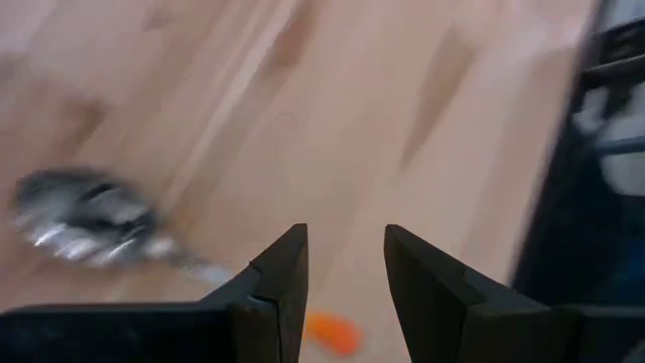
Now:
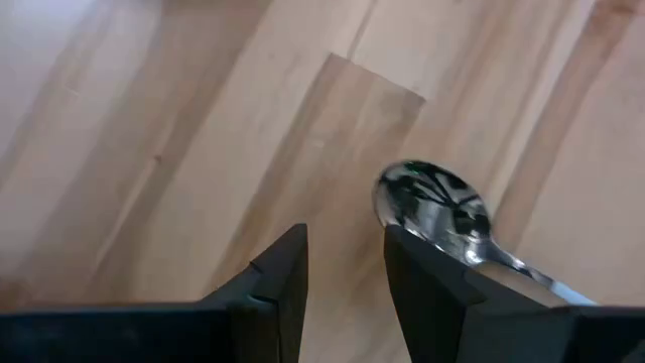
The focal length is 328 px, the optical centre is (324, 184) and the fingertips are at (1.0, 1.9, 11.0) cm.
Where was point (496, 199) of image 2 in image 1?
[176, 194]
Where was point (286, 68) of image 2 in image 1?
out of view
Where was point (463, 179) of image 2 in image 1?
[138, 186]
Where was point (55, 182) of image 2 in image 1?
out of view
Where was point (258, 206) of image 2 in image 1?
out of view
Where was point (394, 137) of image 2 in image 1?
[73, 142]
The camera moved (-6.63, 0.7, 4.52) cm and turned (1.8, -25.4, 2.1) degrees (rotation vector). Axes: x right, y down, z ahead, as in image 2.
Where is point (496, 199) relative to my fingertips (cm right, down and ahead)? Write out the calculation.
Same point in image 1: (176, 194)
Lens distortion: small
Corrected for the turn = (176, 194) rotated by (-1.8, 25.4, -2.1) degrees = (331, 206)
Disparity in x = 331 - 496 = -165 px
Pixels from centre = 331 - 324 = 7 px
Depth = (focal length * move right - pixels from centre * move ahead) / disparity = (328 * (-6.63) - 7 * 4.52) / (-165) = (-2174.64 - 31.64) / (-165) = -2206.28 / (-165) = 13.4 cm
Right of the camera = (x - centre x) * depth / focal length = (496 - 324) * 13.4 / 328 = 7.0 cm
Down from the camera = (y - centre y) * depth / focal length = (199 - 184) * 13.4 / 328 = 0.6 cm
Offset = (right, down, depth) - fingertips = (7.0, 0.6, 13.4) - (1.0, 1.9, 11.0) = (6.0, -1.3, 2.4) cm
Between the fingers? no
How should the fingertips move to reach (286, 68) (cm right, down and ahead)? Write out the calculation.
Same point in image 1: out of view, so can't triangulate
Depth: about 13.3 cm
Right of the camera = (x - centre x) * depth / focal length = (286 - 324) * 13.3 / 328 = -1.5 cm
Down from the camera = (y - centre y) * depth / focal length = (68 - 184) * 13.3 / 328 = -4.7 cm
Offset = (right, down, depth) - fingertips = (-1.5, -4.7, 13.3) - (1.0, 1.9, 11.0) = (-2.5, -6.6, 2.3) cm
Between the fingers? no
